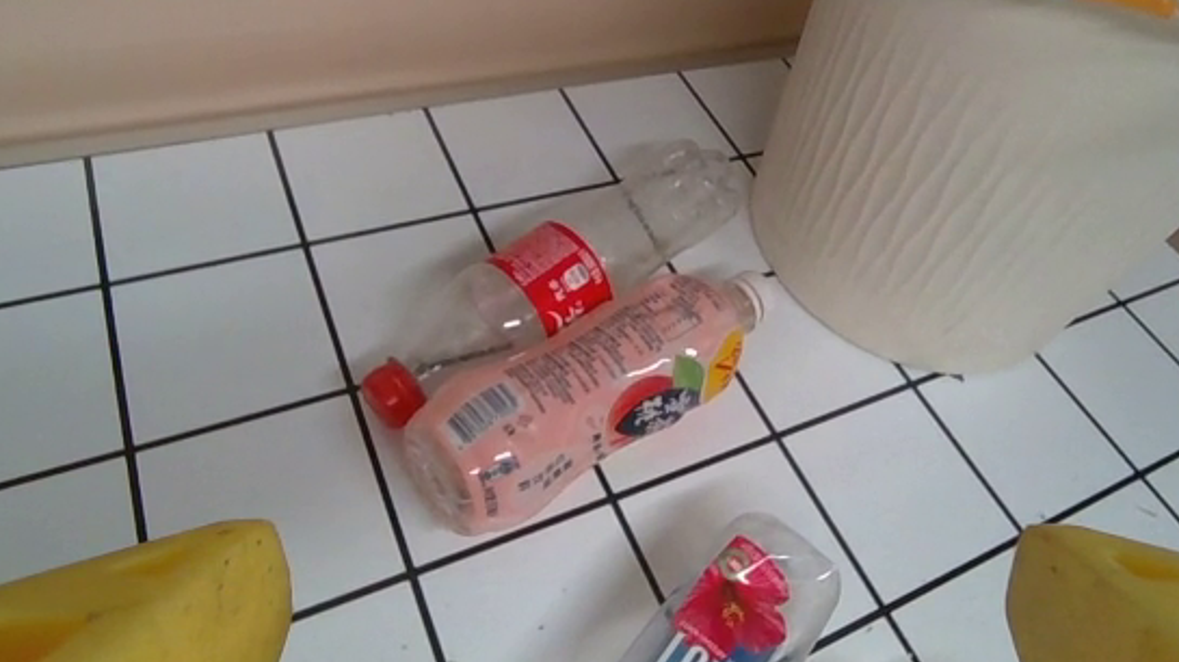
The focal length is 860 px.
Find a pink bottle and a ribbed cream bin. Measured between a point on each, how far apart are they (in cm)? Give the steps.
Pink bottle: at (522, 422), depth ≈ 36.5 cm
Ribbed cream bin: at (989, 141), depth ≈ 38.3 cm
Difference in the image plane ≈ 24.1 cm
Depth difference = 38.3 − 36.5 = 1.8 cm
Distance = √(difference in the image plane² + depth difference²) = √(24.1² + 1.8²) = 24.2 cm
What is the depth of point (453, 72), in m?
0.62
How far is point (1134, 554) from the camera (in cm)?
8.2
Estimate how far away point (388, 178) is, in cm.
52.8
